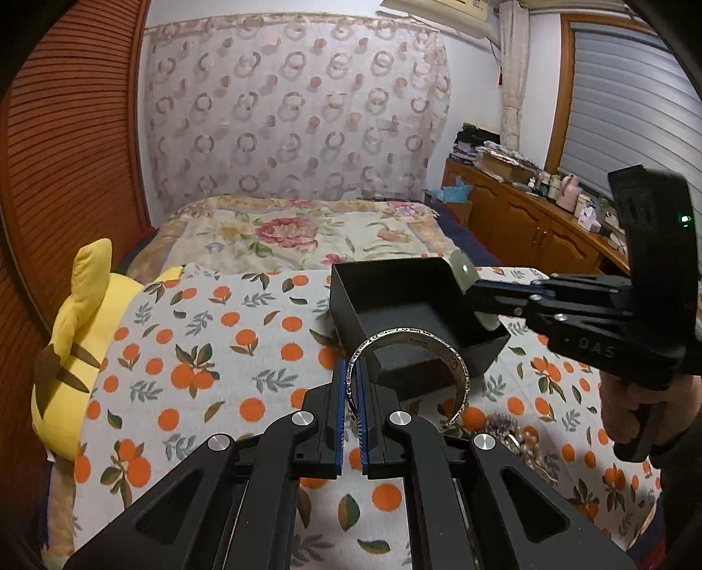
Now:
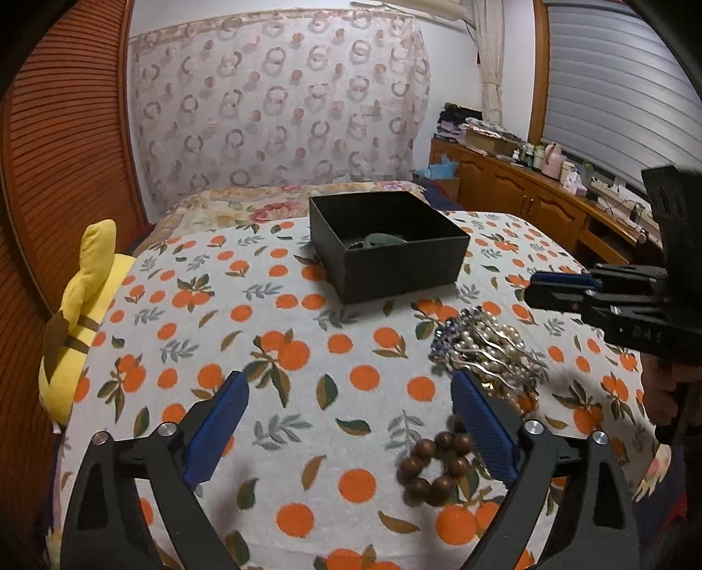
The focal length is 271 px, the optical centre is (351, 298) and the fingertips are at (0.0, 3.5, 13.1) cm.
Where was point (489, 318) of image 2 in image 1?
[513, 423]
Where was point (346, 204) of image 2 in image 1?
[372, 272]
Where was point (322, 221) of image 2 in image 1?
[345, 296]
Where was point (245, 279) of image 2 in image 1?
[254, 359]
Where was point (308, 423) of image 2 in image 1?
[330, 543]
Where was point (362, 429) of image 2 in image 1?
[382, 548]
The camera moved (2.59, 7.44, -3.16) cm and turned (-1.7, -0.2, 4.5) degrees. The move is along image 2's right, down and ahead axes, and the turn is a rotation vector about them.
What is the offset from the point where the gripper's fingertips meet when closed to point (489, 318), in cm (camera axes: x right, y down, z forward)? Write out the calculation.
Same point in image 1: (513, 423)
Lens distortion: too large to triangulate
Depth: about 20.9 cm
Right of the camera: about 11.8 cm
Down from the camera: about 1.6 cm
Offset = (right, down, depth) - fingertips = (11.8, 1.6, 20.9) - (0.0, 3.5, 13.1) = (11.8, -1.9, 7.8) cm
Would the fingertips close on that exact spot? no
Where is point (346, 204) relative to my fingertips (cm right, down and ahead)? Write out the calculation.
Same point in image 1: (372, 272)
Lens distortion: too large to triangulate
Depth: about 30.3 cm
Right of the camera: about -0.5 cm
Down from the camera: about -11.1 cm
Offset = (right, down, depth) - fingertips = (-0.5, -11.1, 30.3) - (0.0, 3.5, 13.1) = (-0.5, -14.6, 17.2) cm
Would the fingertips close on that exact spot? no
